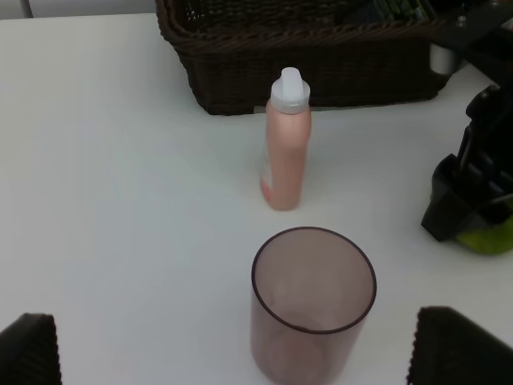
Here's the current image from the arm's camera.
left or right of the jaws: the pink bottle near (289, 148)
right
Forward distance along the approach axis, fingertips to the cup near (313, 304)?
Close to 22.2 centimetres.
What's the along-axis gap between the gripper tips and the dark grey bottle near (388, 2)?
About 42.4 centimetres.
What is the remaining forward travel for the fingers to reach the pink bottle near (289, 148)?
Roughly 29.5 centimetres ahead of the tips.
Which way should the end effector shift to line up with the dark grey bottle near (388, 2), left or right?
For the dark grey bottle near (388, 2), it's right.
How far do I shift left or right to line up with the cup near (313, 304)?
Approximately 6.2 centimetres right.
